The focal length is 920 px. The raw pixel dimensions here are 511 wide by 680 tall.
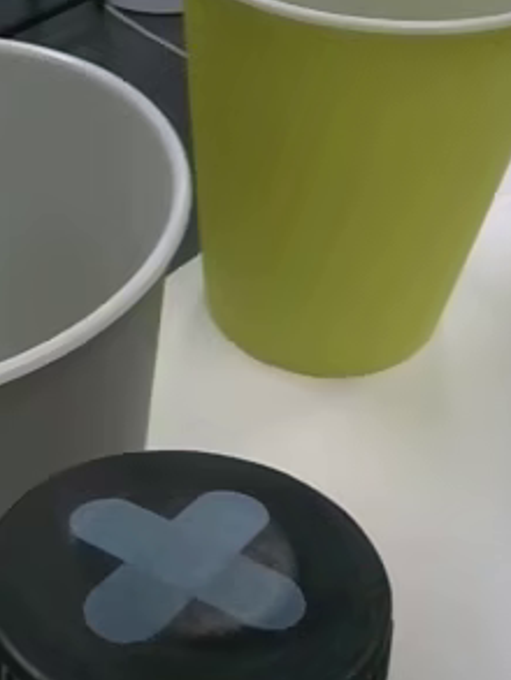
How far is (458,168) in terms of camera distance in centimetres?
48.2

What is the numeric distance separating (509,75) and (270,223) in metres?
0.132

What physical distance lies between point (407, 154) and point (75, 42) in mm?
2135

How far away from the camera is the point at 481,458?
1.763 feet

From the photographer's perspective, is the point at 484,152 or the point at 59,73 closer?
the point at 59,73

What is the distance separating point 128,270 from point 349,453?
0.206 meters

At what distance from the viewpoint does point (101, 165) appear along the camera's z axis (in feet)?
1.234

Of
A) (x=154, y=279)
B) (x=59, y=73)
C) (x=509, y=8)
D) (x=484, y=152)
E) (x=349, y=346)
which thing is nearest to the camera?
(x=154, y=279)

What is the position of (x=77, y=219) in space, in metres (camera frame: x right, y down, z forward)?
(-0.077, -0.051, 0.402)

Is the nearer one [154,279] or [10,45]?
[154,279]

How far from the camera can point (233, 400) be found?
0.556m

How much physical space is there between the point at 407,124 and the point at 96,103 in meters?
0.154

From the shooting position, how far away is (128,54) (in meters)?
2.394

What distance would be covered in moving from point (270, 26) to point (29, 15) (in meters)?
2.243

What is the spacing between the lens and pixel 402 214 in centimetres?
49.2

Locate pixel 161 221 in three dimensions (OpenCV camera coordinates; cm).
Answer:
(-3.3, -4.0, 32.9)

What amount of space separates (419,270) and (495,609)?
18.9cm

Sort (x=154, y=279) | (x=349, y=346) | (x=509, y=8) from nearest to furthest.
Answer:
1. (x=154, y=279)
2. (x=509, y=8)
3. (x=349, y=346)

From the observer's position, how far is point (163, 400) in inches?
21.69

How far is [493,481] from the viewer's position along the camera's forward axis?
1.721ft

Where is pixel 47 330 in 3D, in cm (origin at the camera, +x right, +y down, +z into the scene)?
(-10.3, -0.4, 45.3)

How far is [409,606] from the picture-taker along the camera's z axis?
45.9 centimetres

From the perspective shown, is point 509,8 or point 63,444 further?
point 509,8
